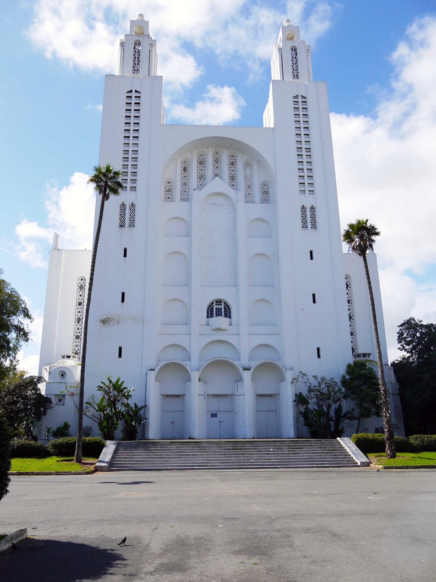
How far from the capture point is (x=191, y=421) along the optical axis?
2661 cm

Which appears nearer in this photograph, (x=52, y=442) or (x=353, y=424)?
(x=52, y=442)

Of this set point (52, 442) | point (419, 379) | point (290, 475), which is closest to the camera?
point (290, 475)

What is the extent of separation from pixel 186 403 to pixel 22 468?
438 inches

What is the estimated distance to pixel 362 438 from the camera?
22.4 metres

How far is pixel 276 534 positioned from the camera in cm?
702

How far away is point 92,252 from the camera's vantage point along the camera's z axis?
27984 millimetres

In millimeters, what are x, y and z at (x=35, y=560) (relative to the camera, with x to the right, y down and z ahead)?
(-2339, 3435, 5891)

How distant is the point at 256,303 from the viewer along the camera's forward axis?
99.3ft

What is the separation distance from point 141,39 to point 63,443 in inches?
1150

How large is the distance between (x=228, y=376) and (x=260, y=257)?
8293 mm

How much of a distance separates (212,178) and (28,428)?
1996 centimetres

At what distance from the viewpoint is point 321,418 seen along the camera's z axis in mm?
25953

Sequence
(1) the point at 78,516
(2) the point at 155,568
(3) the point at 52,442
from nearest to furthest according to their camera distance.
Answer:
(2) the point at 155,568, (1) the point at 78,516, (3) the point at 52,442

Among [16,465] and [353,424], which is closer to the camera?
[16,465]

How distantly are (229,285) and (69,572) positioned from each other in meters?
25.3

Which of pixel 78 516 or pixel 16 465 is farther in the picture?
pixel 16 465

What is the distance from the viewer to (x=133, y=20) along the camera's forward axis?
117ft

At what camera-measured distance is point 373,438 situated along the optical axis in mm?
22391

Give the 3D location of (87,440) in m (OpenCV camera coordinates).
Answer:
(-6.05, 6.91, 21.41)

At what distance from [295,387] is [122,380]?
1037 centimetres

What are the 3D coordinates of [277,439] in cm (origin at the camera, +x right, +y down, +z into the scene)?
(307, 764, 2378)

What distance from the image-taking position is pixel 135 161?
103ft
